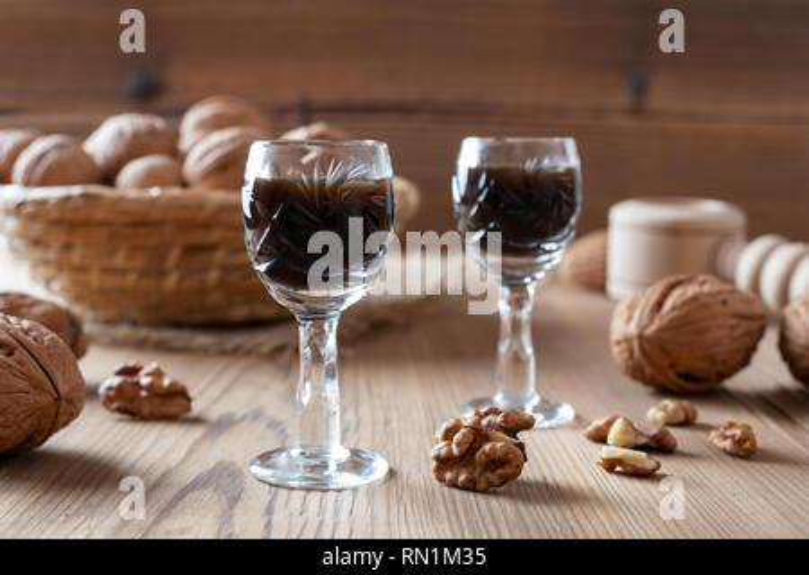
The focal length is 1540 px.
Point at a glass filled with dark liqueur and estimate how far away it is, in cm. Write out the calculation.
Pixel: (319, 281)
Edge pixels: (319, 141), (319, 486)
Span in the image = 486 - 141 = 345 px
Physical span: about 9.1 cm
Depth = focal length * physical span / span in the image = 1540 * 9.1 / 345 = 40.6 cm
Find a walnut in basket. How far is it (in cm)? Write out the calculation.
Pixel: (128, 141)
Edge pixels: (88, 153), (171, 128)
Span in the image = sqrt((171 - 88)^2 + (153 - 128)^2) = 87 px
Physical span: about 3.3 cm
Depth = focal length * physical span / span in the image = 1540 * 3.3 / 87 = 58.4 cm
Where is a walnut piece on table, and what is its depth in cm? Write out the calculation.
Pixel: (480, 450)
Edge pixels: (434, 471), (533, 424)
Span in the image = sqrt((533 - 434)^2 + (471 - 424)^2) = 110 px
Physical span: about 2.9 cm
Depth = focal length * physical span / span in the image = 1540 * 2.9 / 110 = 40.6 cm
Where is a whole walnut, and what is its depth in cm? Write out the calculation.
Pixel: (687, 333)
Edge pixels: (612, 345), (764, 318)
Span in the image = sqrt((764 - 612)^2 + (345 - 318)^2) = 154 px
Physical span: about 4.8 cm
Depth = focal length * physical span / span in the image = 1540 * 4.8 / 154 = 48.0 cm
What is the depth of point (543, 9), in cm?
79.5
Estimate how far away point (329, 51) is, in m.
0.797
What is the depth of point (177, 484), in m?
0.400
